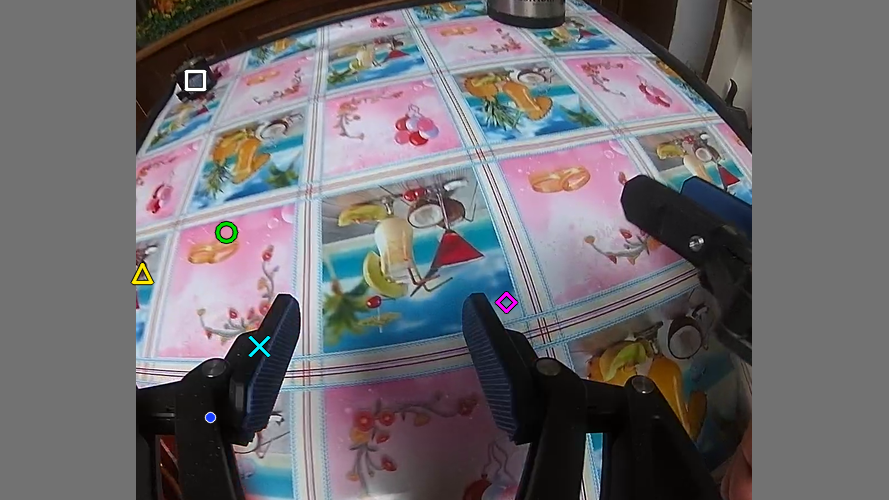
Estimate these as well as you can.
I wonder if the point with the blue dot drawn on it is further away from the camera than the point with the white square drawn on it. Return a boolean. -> False
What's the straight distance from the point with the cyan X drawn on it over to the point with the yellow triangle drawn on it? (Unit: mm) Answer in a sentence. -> The point with the cyan X drawn on it and the point with the yellow triangle drawn on it sit about 267 millimetres from each other.
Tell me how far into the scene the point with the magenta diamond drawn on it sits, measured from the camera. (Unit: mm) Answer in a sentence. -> In this image, the depth of the point with the magenta diamond drawn on it is roughly 211 millimetres.
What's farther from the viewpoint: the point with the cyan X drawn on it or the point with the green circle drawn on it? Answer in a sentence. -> Out of the point with the cyan X drawn on it and the point with the green circle drawn on it, the one further from the camera is the point with the green circle drawn on it.
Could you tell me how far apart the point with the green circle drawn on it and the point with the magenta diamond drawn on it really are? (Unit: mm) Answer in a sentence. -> In the real scene, the point with the green circle drawn on it and the point with the magenta diamond drawn on it are separated by 229 millimetres, point to point.
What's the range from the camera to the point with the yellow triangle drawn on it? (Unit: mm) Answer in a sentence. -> The point with the yellow triangle drawn on it appears at a camera distance of 227 millimetres.
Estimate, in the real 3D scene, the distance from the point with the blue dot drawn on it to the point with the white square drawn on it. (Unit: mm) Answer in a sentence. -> The segment joining the point with the blue dot drawn on it and the point with the white square drawn on it has a length of 538 millimetres.
